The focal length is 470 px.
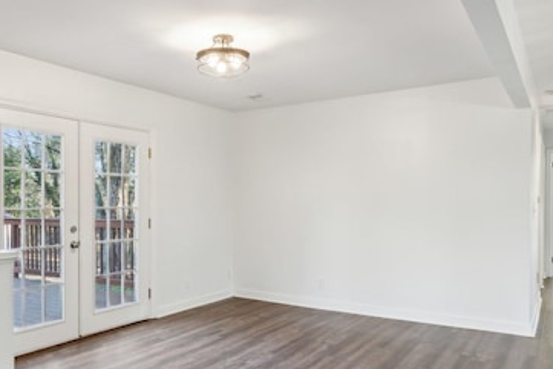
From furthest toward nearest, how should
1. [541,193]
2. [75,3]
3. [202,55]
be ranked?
[541,193]
[202,55]
[75,3]

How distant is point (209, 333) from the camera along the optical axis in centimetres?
463

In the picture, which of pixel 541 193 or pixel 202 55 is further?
pixel 541 193

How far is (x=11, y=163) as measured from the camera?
12.5ft

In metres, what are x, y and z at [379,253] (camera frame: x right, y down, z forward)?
(1.17, 0.82, 5.57)

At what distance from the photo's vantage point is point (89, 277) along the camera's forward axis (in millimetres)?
4417

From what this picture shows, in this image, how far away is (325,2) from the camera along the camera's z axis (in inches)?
121

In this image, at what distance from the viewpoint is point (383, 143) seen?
18.4 feet

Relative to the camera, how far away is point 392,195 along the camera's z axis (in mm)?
5540

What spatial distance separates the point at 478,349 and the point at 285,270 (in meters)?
2.53

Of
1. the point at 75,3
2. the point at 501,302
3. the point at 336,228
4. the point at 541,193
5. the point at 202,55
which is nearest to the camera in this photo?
the point at 75,3

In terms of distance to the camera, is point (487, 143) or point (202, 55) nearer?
point (202, 55)

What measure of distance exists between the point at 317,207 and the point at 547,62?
9.02 feet

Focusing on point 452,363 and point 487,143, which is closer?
point 452,363

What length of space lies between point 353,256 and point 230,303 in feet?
5.60

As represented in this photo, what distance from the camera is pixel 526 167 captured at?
4942mm

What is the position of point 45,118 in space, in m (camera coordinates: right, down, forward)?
(-2.11, -0.60, 4.09)

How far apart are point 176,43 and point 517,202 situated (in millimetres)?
3633

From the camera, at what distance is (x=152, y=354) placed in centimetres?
390

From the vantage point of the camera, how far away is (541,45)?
159 inches

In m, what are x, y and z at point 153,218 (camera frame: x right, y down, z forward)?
(-1.42, 0.39, 5.23)

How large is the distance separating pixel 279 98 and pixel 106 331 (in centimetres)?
335

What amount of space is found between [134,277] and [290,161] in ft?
8.24
